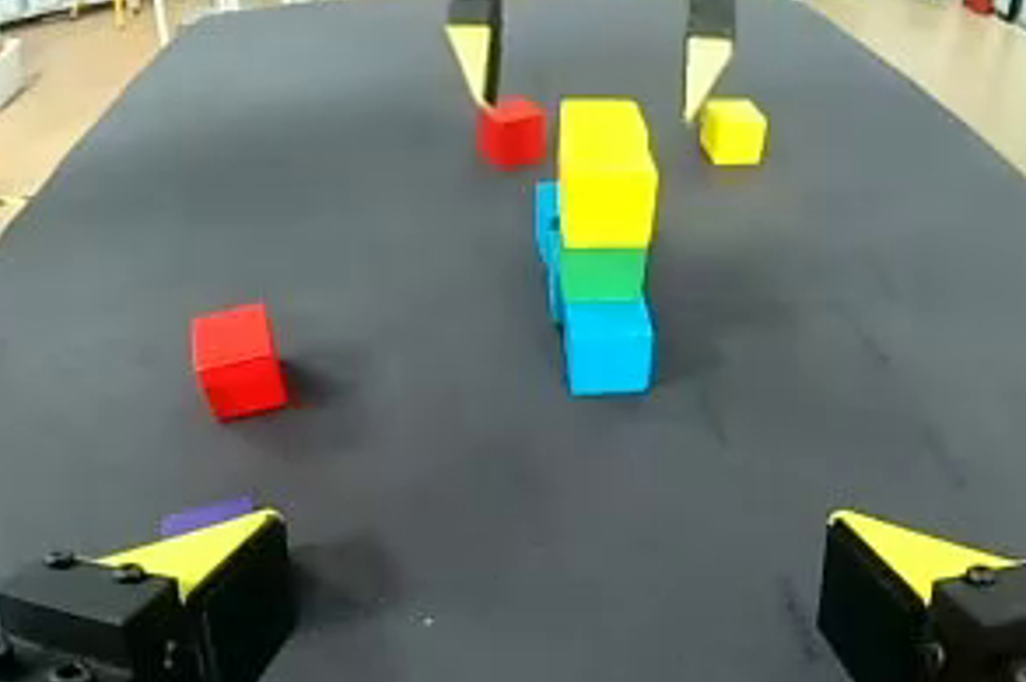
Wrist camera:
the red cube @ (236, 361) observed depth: 10in
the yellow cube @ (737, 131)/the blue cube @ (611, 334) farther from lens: the yellow cube
